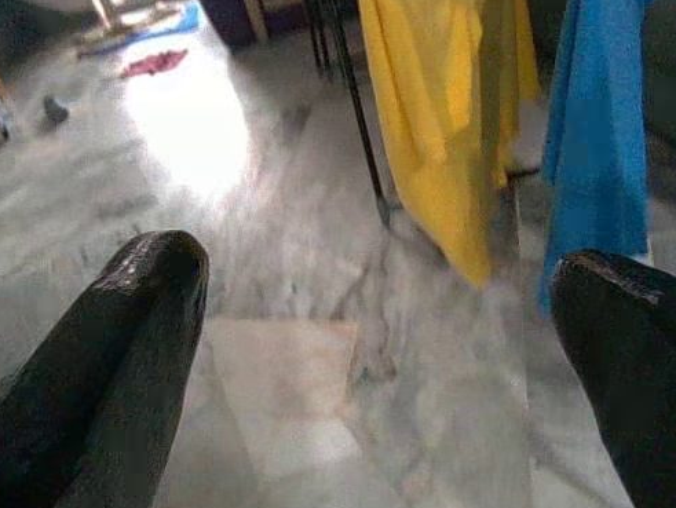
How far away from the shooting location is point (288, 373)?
1009 millimetres

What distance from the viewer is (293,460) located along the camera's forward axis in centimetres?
89.5

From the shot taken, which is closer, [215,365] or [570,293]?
[570,293]

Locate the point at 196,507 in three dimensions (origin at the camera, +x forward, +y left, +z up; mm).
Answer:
(880, 221, -395)

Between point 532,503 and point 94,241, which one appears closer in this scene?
point 532,503

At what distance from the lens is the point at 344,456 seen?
882 millimetres

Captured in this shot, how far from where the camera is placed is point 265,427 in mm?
946

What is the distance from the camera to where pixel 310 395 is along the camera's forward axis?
0.968 m

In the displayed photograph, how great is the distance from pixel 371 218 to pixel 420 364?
407 millimetres

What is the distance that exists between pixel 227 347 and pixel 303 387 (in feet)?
0.620

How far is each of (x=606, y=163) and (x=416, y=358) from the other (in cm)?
48.1

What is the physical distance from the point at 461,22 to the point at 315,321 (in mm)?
644

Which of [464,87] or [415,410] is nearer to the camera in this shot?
[464,87]

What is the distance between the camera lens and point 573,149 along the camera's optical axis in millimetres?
625

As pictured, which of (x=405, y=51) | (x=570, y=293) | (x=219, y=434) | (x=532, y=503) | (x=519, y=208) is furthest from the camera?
(x=519, y=208)

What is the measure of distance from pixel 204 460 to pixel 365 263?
48.5 centimetres

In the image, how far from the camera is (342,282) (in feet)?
3.735

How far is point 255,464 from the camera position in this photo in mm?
905

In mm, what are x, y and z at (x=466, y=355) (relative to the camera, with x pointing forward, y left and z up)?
(958, -221, -176)

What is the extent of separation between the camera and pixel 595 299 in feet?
0.283

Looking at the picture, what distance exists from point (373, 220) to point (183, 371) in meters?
1.168

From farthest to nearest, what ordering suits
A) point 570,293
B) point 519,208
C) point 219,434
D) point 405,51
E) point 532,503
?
1. point 519,208
2. point 219,434
3. point 532,503
4. point 405,51
5. point 570,293

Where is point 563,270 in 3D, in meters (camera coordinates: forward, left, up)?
(0.098, -0.040, -0.003)
